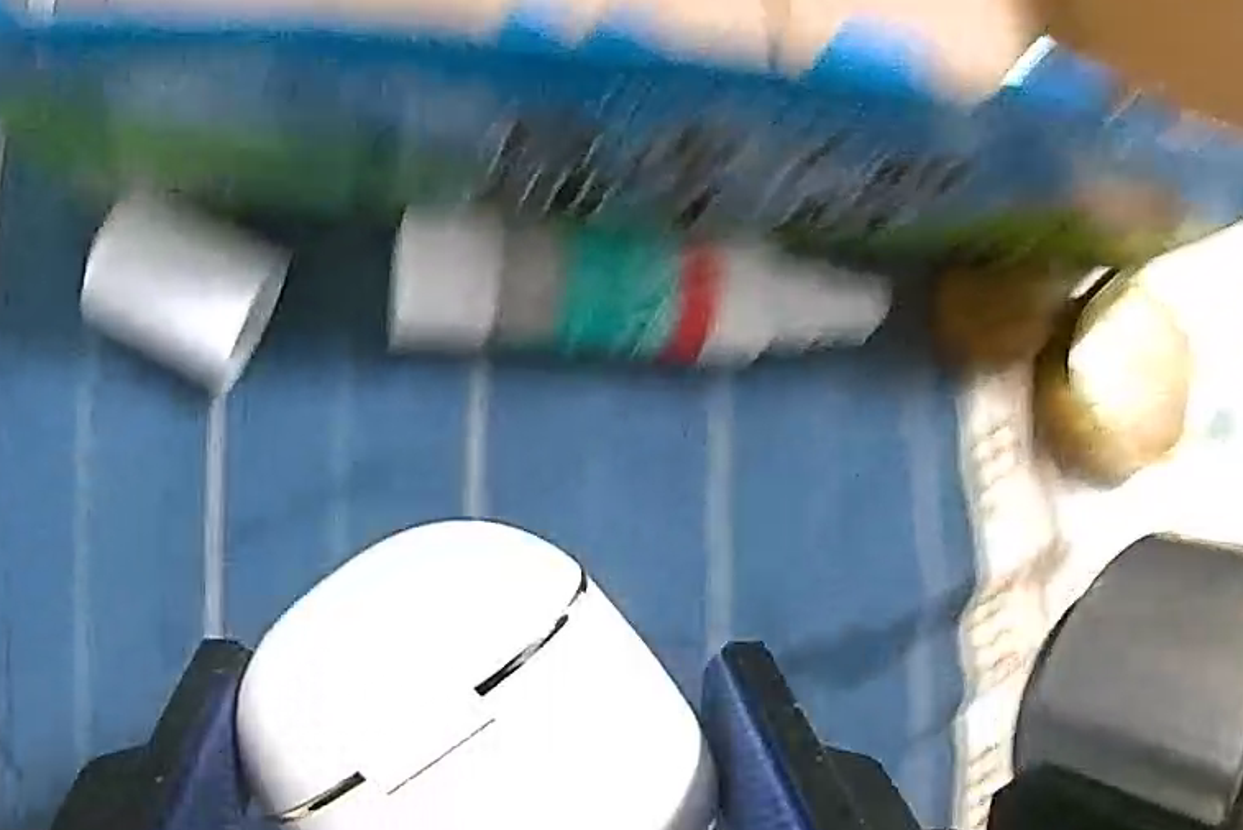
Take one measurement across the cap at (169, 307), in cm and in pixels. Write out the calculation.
True span ≈ 4.1 cm
Edge pixels: (146, 356), (212, 217)
Span in the image = √((212 - 146)² + (356 - 217)²) = 154 px
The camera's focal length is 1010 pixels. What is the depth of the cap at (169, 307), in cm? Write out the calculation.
Depth = focal length × true span / span in the image = 1010 × 4.1 / 154 = 26.9 cm
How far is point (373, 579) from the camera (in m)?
0.10
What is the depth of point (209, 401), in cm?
27.0
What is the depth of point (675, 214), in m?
0.26
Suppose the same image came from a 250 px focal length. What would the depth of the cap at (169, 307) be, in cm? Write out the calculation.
Depth = focal length × true span / span in the image = 250 × 4.1 / 154 = 6.7 cm
